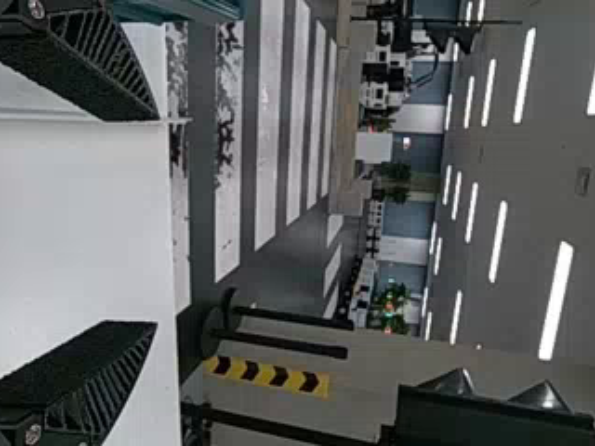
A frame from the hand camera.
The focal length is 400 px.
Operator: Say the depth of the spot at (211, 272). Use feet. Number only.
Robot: 8.3
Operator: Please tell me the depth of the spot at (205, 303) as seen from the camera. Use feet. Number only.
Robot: 8.2
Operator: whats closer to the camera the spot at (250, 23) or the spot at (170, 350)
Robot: spot at (170, 350)
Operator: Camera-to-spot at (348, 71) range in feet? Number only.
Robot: 22.2
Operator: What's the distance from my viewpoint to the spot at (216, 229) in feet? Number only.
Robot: 8.3
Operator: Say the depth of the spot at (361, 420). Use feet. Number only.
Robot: 7.8
